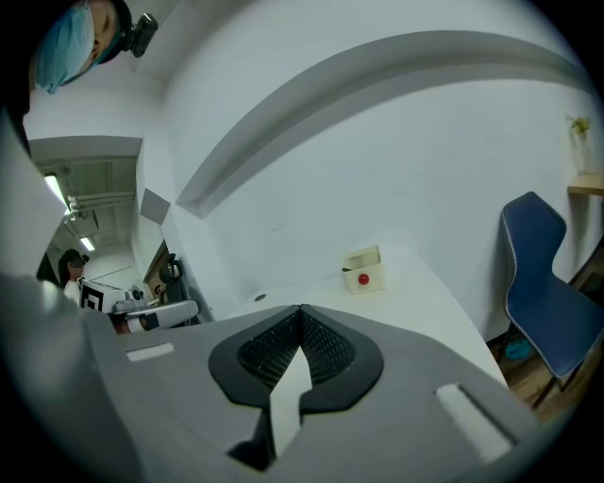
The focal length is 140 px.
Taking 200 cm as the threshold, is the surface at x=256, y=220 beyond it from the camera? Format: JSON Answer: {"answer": false}
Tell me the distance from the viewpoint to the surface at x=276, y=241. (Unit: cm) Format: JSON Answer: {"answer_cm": 65.9}
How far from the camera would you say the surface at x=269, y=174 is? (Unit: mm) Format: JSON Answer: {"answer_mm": 597}
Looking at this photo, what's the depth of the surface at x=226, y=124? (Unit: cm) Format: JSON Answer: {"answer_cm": 44.4}
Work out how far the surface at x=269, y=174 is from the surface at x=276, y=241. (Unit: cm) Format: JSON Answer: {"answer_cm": 31.2}
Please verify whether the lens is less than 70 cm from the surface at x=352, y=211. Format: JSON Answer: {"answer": true}
